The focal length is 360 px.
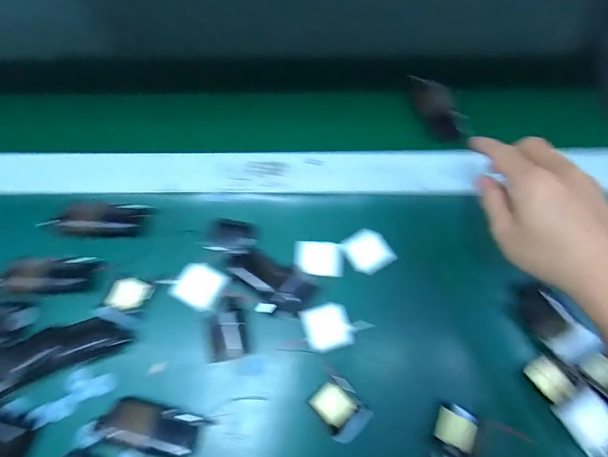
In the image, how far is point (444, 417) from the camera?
31.2 centimetres

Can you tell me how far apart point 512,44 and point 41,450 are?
1227mm

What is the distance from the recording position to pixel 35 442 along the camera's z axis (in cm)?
32.1

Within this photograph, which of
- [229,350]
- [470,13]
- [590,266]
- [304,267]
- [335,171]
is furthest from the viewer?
[470,13]

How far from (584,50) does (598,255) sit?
36.35 inches

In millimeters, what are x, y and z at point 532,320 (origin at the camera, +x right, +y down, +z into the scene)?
(210, 84, 331)

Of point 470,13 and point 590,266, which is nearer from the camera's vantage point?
point 590,266

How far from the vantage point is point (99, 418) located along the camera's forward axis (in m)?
0.320

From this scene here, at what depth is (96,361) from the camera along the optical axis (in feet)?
1.117

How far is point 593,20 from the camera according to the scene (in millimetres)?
839

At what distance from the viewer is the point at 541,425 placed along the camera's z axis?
1.032 ft

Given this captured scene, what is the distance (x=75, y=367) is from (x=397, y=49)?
1.095 meters

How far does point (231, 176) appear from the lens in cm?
40.1

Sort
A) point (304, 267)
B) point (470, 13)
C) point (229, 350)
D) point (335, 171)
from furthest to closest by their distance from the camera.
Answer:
point (470, 13), point (335, 171), point (304, 267), point (229, 350)

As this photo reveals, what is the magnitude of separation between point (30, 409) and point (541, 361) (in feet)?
1.529

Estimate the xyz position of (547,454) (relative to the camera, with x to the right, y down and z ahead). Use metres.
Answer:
(0.210, 0.195, 0.309)

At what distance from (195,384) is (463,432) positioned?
24.1 cm

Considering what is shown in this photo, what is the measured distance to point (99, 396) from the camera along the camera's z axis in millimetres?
329

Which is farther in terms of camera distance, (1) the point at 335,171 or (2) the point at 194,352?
(1) the point at 335,171

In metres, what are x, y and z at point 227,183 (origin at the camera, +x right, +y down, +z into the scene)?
(-0.086, -0.051, 0.401)

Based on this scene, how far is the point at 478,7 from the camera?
958 millimetres

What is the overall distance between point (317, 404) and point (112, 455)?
0.597ft
